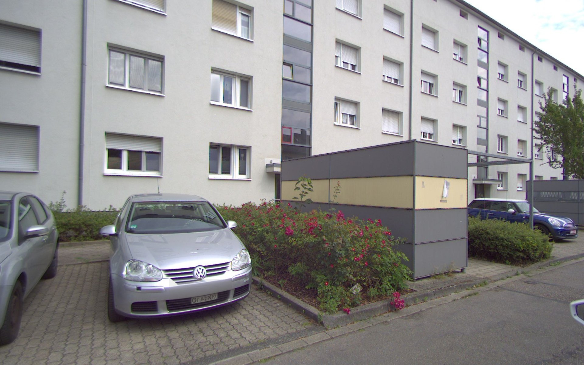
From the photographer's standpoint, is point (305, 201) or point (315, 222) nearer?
point (315, 222)

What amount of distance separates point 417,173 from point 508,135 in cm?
2522

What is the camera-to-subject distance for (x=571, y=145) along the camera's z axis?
18114mm

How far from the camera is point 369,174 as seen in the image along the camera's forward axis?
575cm

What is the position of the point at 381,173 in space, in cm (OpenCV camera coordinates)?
(161, -20, 551)

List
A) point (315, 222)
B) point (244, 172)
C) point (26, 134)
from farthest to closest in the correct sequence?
1. point (244, 172)
2. point (26, 134)
3. point (315, 222)

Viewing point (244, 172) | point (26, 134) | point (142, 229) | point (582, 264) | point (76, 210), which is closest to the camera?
point (142, 229)

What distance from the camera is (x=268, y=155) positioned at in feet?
42.2

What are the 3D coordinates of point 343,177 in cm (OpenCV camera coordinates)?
(105, -16, 638)

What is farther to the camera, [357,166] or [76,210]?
[76,210]

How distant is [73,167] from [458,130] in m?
22.2

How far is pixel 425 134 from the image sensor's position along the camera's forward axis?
19195 millimetres

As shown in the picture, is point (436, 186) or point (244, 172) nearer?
point (436, 186)

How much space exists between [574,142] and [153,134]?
23.7m

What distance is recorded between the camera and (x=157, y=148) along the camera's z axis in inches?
423

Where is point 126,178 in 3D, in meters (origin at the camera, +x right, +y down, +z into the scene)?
(-5.62, -0.22, 10.00)

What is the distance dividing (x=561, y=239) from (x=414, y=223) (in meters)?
9.06

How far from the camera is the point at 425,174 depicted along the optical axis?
5.13 meters

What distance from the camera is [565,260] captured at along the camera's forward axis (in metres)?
6.83

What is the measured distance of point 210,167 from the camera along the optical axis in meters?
11.9

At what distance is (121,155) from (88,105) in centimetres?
175

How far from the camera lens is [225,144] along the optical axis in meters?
12.1

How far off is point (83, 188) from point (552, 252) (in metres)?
13.1
